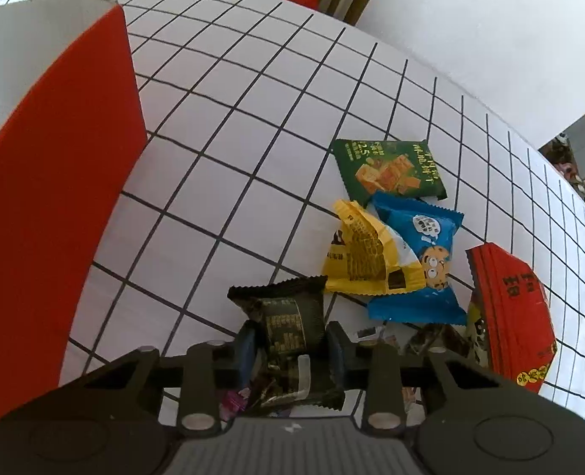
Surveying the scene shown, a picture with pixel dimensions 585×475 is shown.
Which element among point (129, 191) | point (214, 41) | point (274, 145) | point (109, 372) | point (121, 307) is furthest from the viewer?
point (214, 41)

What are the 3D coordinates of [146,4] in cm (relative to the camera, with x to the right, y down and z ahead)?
(-15.2, -24.7, 24.0)

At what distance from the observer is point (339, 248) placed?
17.3cm

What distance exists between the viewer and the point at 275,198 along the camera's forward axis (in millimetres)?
197

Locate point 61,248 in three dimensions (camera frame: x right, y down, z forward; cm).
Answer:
(-10.8, 0.4, 12.0)

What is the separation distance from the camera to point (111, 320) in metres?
0.150

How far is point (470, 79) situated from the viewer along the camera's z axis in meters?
0.806

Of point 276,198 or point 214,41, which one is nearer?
point 276,198

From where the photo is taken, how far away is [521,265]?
148 mm

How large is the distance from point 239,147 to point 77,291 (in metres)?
0.136

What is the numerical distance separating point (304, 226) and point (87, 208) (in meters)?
0.126

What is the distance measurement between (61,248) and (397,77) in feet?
1.013

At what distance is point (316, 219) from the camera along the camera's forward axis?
0.199m

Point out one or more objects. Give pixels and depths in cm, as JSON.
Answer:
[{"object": "red box", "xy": [54, 223], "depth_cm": 10.9}, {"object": "green packet", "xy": [388, 168], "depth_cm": 21.3}, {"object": "checked tablecloth", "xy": [252, 110], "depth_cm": 21.7}, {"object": "yellow packet", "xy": [362, 249], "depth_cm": 16.4}, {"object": "blue cookie packet", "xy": [424, 259], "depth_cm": 16.6}, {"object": "black snack packet", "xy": [290, 317], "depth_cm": 13.6}]

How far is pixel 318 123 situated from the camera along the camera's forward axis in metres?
0.227

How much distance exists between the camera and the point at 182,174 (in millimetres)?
188

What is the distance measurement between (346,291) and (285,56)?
0.206 meters

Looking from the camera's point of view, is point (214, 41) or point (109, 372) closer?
point (109, 372)
